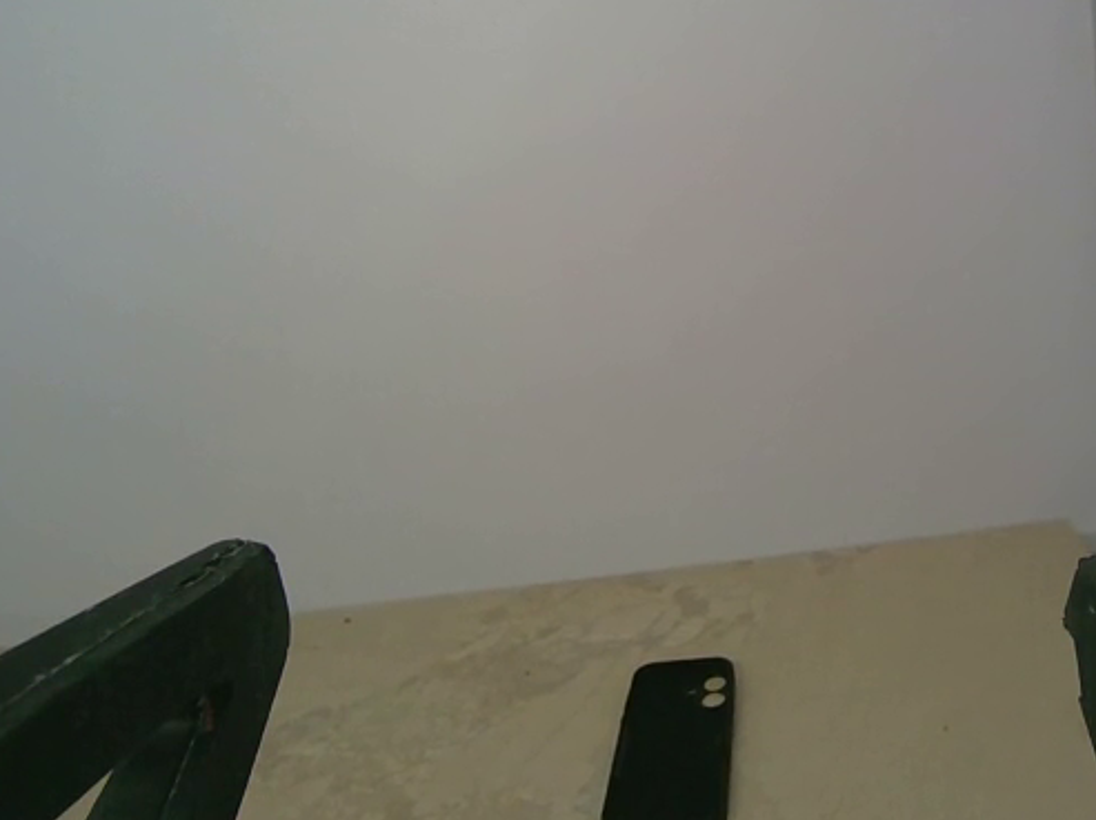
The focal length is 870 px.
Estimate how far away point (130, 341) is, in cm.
77.3
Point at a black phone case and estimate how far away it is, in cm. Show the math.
Location: (676, 727)
Endpoints: (619, 740), (730, 747)
Span in the image = √((730 - 619)² + (747 - 740)²) = 111 px
Physical span ≈ 7.5 cm
Depth = focal length × physical span / span in the image = 870 × 7.5 / 111 = 58.8 cm
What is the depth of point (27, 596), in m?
0.853
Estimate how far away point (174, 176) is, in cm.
73.1
